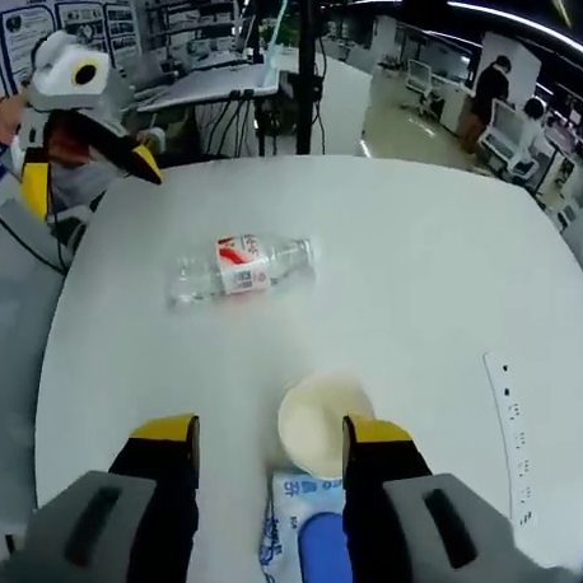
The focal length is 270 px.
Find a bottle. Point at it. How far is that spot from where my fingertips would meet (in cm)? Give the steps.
Where the fingertips would meet: at (287, 406), depth ≈ 12.8 cm
Bottle: at (241, 264), depth ≈ 27.1 cm
Ahead = object depth − fingertip depth = 27.1 − 12.8 = 14.3 cm
Right of the fingertips ≈ -3.5 cm
Down from the fingertips ≈ -8.8 cm
Distance = √(ahead² + right² + down²) = √(14.3² + (-3.5)² + (-8.8)²) = 17.2 cm
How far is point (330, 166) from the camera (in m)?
0.469
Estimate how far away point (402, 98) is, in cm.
317.0
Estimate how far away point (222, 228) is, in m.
0.373
